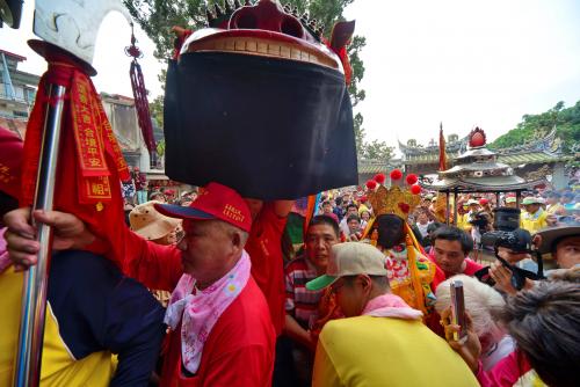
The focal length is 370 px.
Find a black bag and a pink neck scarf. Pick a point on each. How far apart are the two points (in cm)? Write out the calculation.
Black bag: at (259, 126), depth ≈ 94.7 cm
Pink neck scarf: at (203, 308), depth ≈ 99.4 cm
Gap in the image plane ≈ 50.2 cm
Depth gap = 99.4 − 94.7 = 4.7 cm
Straight-line distance = √(gap in the image plane² + depth gap²) = √(50.2² + 4.7²) = 50.4 cm
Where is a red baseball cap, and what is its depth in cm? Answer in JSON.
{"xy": [212, 207], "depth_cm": 99.8}
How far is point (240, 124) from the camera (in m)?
0.941
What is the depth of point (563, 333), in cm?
77.4
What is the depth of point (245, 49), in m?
0.889
